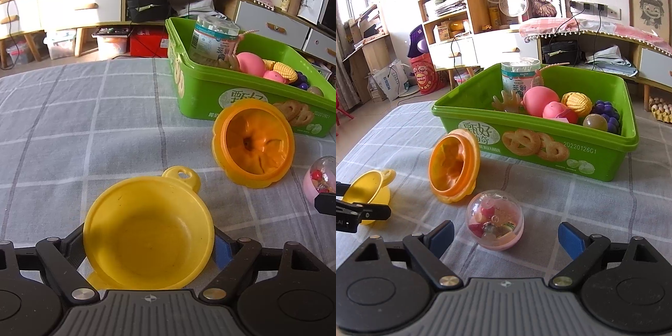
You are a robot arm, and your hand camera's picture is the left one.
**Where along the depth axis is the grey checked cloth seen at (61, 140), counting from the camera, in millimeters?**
It's roughly 207 mm from the lens.

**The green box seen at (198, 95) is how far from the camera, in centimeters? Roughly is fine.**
22 cm.

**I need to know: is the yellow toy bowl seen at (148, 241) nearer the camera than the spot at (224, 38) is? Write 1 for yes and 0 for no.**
1

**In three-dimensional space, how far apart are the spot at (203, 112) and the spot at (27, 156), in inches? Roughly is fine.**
About 7 in apart.

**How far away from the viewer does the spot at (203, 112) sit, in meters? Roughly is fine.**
It's roughly 0.24 m from the lens.

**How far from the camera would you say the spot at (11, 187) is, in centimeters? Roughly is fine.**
17 cm.

